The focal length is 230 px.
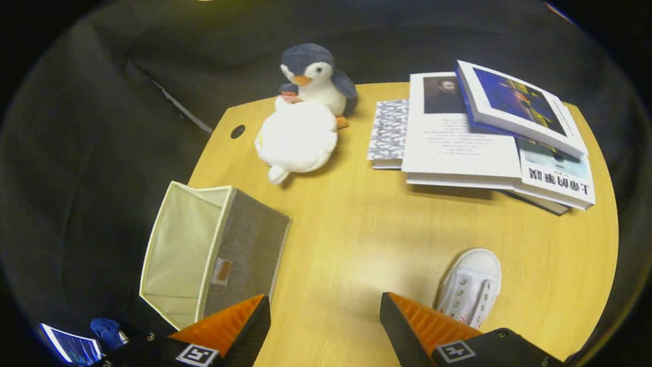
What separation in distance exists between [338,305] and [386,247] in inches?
5.36

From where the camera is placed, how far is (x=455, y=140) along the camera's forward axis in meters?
0.287

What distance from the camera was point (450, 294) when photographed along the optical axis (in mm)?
238

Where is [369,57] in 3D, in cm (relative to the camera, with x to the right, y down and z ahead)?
(11.5, -38.8, 52.1)

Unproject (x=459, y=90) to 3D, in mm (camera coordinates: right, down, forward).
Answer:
(237, -201, 333)

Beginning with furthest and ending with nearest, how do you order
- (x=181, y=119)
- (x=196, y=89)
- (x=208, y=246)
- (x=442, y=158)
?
(x=181, y=119) → (x=196, y=89) → (x=208, y=246) → (x=442, y=158)

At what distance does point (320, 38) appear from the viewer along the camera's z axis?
1.625 ft

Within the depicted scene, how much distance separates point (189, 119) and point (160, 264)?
95.2 cm

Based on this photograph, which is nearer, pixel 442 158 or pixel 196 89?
pixel 442 158

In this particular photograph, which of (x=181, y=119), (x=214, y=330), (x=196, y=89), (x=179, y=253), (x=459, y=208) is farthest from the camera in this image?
(x=181, y=119)

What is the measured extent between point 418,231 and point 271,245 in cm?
24.8

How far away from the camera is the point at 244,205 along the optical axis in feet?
1.024

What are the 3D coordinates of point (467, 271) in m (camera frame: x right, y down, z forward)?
(0.190, 0.128, 0.243)

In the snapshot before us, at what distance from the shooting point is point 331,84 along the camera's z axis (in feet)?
1.371

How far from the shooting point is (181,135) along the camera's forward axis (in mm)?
971

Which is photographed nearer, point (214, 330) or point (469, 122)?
point (214, 330)

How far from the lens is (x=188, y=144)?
1019 mm

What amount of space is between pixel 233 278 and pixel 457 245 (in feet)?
1.121

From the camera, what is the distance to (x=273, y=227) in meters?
0.381

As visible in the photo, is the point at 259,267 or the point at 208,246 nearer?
the point at 259,267

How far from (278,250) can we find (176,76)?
91.1 cm

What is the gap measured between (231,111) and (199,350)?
87.8cm

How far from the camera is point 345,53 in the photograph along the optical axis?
1.729 feet
